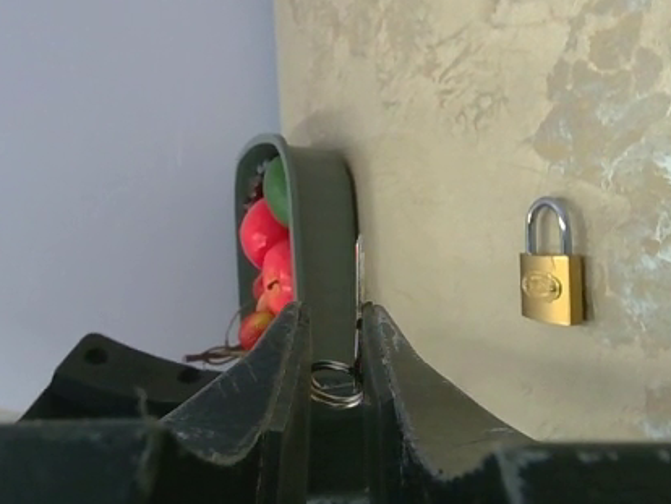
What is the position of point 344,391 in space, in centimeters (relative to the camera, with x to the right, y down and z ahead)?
(0.2, 3.8, 17.5)

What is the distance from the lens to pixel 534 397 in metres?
0.323

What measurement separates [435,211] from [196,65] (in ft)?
1.545

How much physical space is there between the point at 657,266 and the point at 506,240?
102 millimetres

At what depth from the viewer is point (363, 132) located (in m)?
0.518

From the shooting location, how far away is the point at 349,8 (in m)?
0.529

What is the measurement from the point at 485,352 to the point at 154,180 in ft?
1.668

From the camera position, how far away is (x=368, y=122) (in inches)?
19.90

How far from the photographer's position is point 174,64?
0.761m

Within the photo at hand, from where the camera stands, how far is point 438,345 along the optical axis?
418 mm

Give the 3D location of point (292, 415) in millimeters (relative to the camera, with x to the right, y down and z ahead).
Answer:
(-6, 22, 88)

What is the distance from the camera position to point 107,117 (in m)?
0.735

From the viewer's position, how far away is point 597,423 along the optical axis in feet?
0.916

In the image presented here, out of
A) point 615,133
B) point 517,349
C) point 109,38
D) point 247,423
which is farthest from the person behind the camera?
point 109,38

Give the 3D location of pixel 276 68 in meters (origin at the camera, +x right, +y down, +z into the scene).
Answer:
(-0.074, -0.231, 0.802)

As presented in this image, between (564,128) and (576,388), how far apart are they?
0.391 ft

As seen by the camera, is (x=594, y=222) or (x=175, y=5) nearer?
(x=594, y=222)

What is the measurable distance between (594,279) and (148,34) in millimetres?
641

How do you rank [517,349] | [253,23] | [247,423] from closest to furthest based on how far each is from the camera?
[247,423], [517,349], [253,23]

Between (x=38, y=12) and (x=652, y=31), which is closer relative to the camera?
(x=652, y=31)

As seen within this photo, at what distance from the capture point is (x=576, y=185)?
0.928 ft

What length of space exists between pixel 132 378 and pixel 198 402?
0.124 metres
